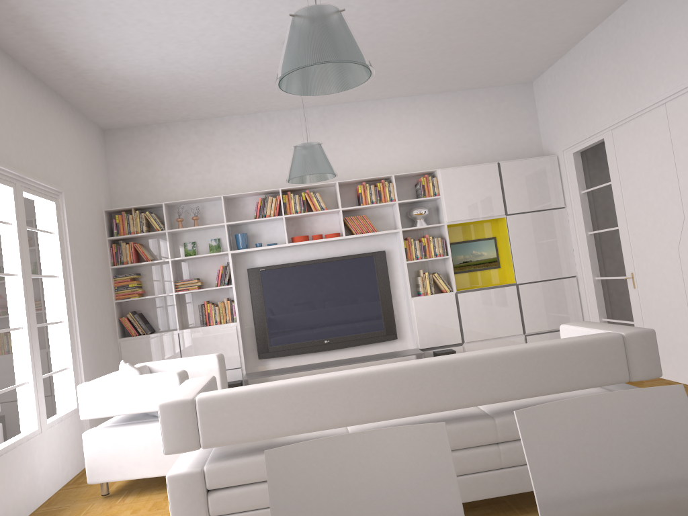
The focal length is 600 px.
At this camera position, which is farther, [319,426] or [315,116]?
[315,116]

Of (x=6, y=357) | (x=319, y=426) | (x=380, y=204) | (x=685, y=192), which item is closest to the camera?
(x=319, y=426)

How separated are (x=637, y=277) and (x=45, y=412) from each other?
5.43 meters

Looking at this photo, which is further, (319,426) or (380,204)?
(380,204)

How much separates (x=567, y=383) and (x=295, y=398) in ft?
4.64

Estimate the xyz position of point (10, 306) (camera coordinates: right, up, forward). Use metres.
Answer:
(-2.46, -0.45, 4.39)

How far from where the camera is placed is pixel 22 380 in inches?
174

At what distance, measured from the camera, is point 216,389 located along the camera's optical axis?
3690 mm

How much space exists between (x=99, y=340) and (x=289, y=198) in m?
2.56

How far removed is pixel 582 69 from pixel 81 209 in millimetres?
5429

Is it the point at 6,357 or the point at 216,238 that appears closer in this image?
the point at 6,357

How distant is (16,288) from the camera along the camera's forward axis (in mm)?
4520

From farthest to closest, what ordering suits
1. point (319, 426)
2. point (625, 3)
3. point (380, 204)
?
point (380, 204) → point (625, 3) → point (319, 426)

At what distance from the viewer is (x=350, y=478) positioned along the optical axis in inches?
59.9

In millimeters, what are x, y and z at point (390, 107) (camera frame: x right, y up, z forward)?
(584, 1732, 7455)

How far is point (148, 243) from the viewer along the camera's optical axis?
702 cm

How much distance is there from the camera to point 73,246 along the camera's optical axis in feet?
18.6

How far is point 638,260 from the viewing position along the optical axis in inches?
228

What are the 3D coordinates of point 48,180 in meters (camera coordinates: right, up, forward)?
(-2.62, 0.58, 5.28)

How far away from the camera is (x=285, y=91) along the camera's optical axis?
2.83 meters

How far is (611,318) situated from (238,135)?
4.90 meters

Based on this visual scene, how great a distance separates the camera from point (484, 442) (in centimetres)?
306

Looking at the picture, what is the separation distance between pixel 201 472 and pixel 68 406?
9.27 ft
